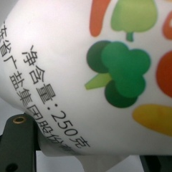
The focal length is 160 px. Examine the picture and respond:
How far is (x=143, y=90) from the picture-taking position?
51 mm

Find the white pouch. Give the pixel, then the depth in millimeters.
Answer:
(117, 71), 51 millimeters

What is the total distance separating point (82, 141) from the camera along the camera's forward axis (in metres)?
0.069

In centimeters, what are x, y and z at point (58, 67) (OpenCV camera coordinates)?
(-1.1, -0.7, 5.8)

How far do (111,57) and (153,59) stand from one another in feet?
0.040

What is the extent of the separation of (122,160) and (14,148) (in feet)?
0.295

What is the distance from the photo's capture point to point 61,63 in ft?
0.188

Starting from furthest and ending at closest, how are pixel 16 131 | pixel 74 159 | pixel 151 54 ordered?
pixel 74 159
pixel 16 131
pixel 151 54

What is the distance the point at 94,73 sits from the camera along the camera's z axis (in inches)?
2.12

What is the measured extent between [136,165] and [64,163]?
61 mm

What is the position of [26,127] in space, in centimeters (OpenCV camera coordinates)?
(-3.0, 2.1, 7.5)

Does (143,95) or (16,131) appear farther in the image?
(16,131)

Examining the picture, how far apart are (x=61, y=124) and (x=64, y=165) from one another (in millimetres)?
91

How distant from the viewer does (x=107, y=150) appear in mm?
68

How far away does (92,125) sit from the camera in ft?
0.204

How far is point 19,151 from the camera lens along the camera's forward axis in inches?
2.41

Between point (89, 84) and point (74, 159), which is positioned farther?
point (74, 159)

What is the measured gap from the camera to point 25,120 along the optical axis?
0.265 ft
